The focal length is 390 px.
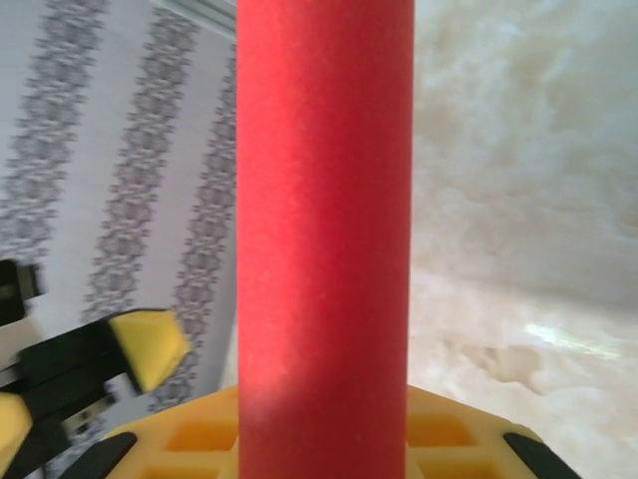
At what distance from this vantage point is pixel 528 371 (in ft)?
0.811

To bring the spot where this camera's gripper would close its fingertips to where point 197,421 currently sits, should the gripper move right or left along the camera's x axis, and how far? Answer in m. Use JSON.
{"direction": "left", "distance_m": 0.022}

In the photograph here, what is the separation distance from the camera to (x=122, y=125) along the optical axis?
0.579 meters

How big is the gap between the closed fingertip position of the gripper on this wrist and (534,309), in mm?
212

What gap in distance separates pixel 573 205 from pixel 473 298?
0.093 m

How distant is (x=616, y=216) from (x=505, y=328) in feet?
0.315

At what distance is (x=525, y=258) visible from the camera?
0.265 m

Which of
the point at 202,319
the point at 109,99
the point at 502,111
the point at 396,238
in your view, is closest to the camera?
the point at 396,238

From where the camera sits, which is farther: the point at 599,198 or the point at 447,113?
the point at 447,113

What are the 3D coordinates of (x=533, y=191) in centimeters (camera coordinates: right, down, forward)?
(14.9, -3.7, 27.0)

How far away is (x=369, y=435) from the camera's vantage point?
0.051 meters

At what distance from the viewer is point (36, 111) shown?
52.0 centimetres

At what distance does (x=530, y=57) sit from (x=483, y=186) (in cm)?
10.2

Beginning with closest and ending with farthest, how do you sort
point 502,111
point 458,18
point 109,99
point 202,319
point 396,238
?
1. point 396,238
2. point 502,111
3. point 458,18
4. point 109,99
5. point 202,319

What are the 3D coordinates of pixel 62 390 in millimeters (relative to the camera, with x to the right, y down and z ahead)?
(-161, 92, 243)

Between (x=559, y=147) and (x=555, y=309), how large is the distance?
0.109m

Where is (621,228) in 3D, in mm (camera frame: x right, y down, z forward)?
(172, -9, 221)

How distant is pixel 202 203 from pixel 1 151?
10.76 inches

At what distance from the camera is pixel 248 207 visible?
0.053m

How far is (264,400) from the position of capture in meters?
0.052

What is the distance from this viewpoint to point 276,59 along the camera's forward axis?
50 millimetres

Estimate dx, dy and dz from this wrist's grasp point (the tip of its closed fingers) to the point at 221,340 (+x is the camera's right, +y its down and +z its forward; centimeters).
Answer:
(-17.9, 14.2, 62.2)

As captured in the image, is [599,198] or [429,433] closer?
[429,433]

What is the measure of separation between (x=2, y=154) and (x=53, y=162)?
0.181 ft

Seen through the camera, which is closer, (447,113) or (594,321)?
(594,321)

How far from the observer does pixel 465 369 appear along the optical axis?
0.938ft

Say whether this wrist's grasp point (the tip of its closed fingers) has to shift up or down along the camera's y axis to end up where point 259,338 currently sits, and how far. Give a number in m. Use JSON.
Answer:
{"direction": "up", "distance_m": 0.023}
